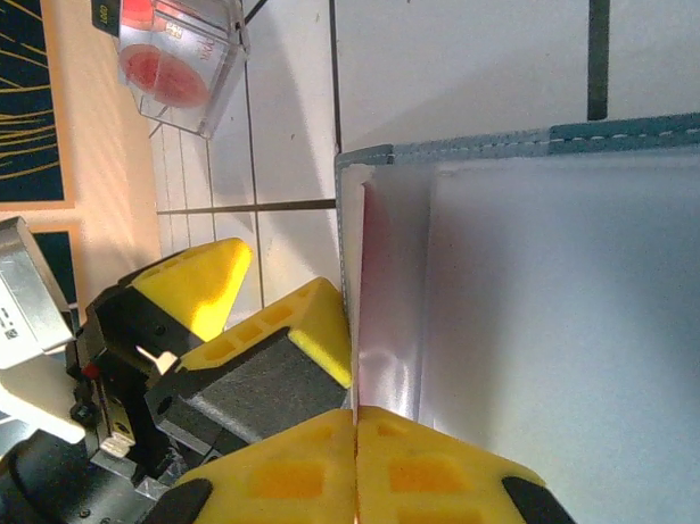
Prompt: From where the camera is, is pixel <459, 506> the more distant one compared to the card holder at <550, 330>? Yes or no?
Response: No.

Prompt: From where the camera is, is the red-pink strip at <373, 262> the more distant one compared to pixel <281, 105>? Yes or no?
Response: No.

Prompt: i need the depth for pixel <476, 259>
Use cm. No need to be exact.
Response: 11

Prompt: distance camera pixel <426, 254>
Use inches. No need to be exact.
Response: 5

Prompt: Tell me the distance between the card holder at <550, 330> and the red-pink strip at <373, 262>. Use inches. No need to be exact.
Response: 2

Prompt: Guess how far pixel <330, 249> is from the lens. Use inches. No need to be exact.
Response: 7

